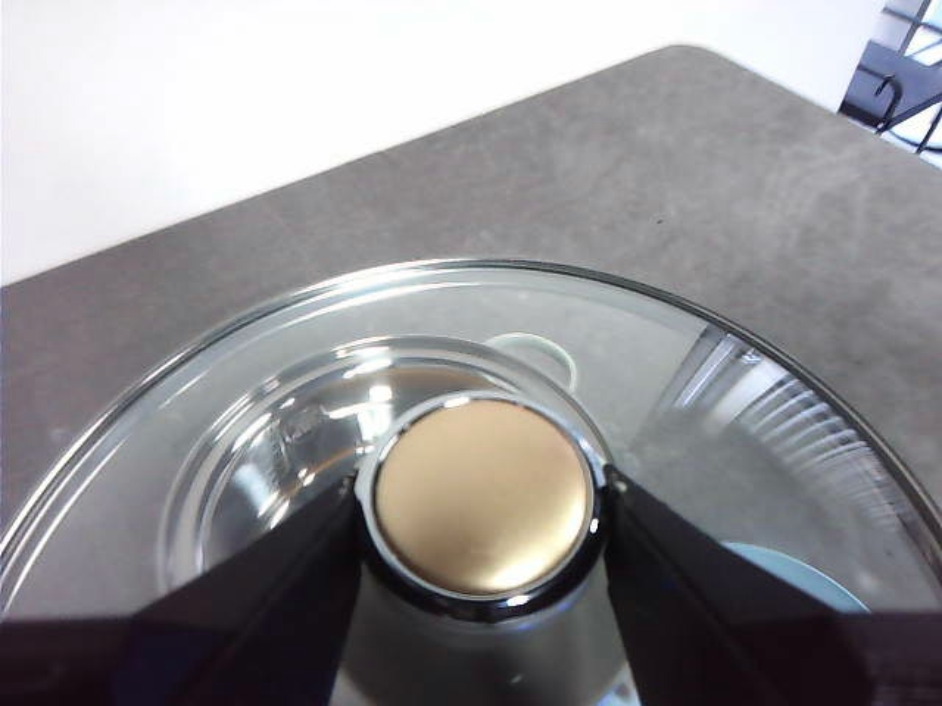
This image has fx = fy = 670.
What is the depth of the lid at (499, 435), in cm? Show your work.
Physical size ≈ 19.6 cm
Endpoints: (80, 439), (872, 433)
Size in the image = √((872 − 80)² + (439 − 433)²) = 792 px
Depth = focal length × physical size / size in the image = 670 × 19.6 / 792 = 16.6 cm
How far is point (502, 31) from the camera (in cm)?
80.0
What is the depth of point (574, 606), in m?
0.12
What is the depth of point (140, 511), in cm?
16.8
